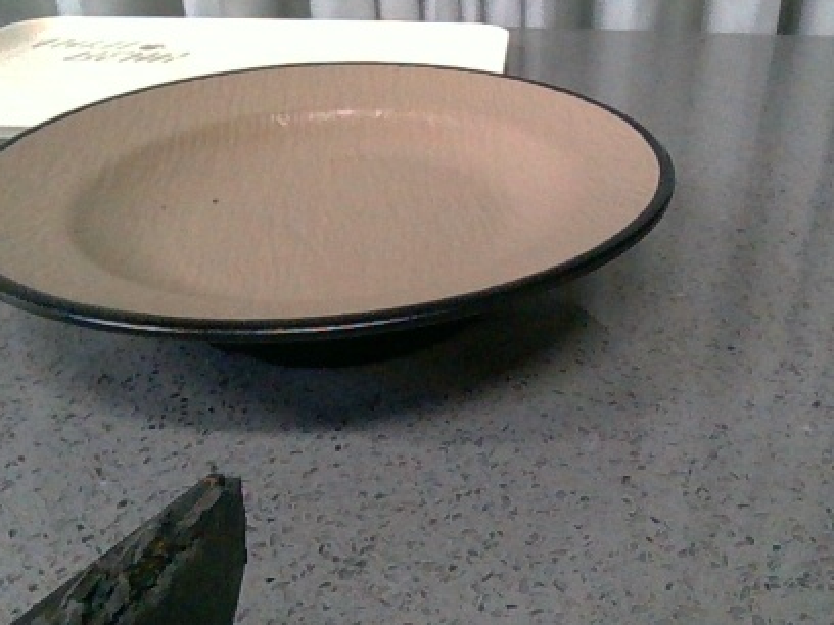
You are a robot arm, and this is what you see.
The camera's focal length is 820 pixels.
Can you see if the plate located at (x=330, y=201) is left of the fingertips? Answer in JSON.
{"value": true}
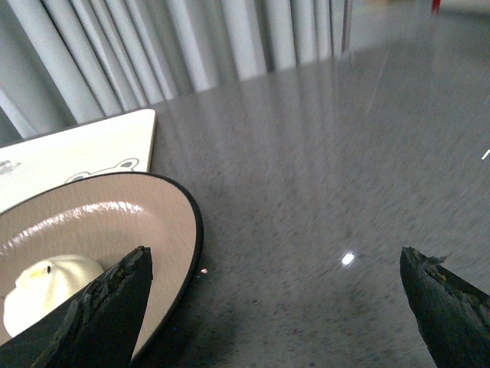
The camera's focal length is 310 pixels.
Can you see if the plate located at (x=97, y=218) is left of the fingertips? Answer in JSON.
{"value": true}
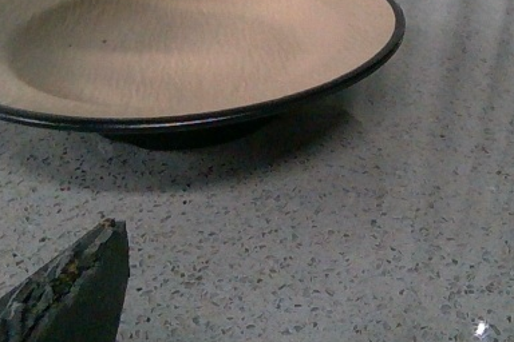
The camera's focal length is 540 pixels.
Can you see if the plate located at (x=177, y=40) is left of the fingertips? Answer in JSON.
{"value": true}
